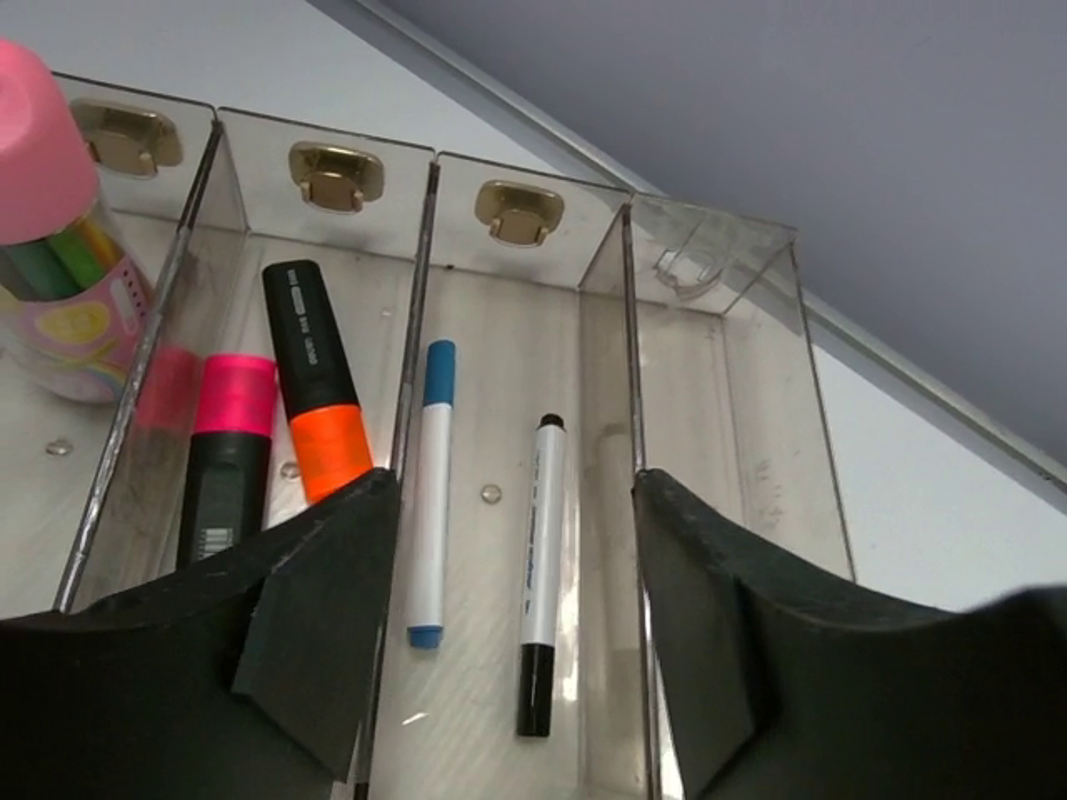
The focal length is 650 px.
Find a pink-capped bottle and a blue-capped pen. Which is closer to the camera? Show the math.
Pink-capped bottle: pixel (50, 250), depth ≈ 16.9 cm
Blue-capped pen: pixel (430, 490), depth ≈ 24.6 cm
Compare the depths: 16.9 < 24.6
Answer: pink-capped bottle
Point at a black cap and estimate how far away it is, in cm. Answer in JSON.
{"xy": [536, 690], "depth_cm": 22.5}
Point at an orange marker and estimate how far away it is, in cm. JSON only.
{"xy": [319, 402], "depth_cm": 24.1}
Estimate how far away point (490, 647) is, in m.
0.234
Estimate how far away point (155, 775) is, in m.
0.063
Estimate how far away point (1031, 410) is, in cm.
36.6
